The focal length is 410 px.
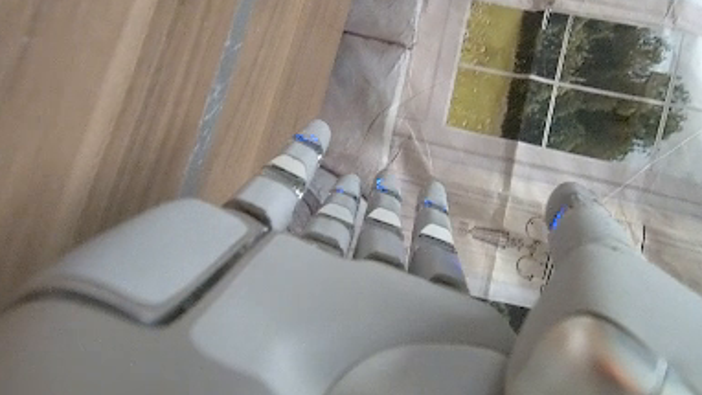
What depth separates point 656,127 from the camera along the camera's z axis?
44.0 centimetres

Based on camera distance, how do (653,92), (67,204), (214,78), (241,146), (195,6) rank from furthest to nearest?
(653,92), (241,146), (214,78), (195,6), (67,204)

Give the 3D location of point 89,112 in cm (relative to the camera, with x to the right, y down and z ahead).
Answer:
(-9.2, -2.9, 15.8)

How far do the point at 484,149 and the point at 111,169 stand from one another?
41.2cm

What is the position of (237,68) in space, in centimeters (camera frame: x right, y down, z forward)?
(-6.8, -7.4, 25.8)

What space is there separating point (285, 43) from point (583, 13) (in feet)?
1.195

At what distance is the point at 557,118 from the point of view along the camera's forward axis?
470 mm

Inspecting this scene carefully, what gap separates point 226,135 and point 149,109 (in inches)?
3.16

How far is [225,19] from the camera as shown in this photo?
0.740 feet

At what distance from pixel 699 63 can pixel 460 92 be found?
0.280 metres

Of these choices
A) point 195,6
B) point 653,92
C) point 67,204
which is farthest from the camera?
point 653,92

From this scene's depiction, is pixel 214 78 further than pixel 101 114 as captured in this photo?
Yes

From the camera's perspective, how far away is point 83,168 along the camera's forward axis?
163 mm

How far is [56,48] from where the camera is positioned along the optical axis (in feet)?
0.448

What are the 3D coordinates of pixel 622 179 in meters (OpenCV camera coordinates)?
(0.332, -0.020, 0.460)

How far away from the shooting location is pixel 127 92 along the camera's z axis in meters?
0.173

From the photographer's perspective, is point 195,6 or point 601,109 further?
point 601,109

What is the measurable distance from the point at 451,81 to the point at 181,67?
371mm

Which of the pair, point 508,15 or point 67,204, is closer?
point 67,204

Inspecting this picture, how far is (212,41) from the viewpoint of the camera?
221 mm

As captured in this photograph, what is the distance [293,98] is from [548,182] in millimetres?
316

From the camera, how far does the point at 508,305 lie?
1.662 ft

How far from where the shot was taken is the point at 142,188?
0.664ft
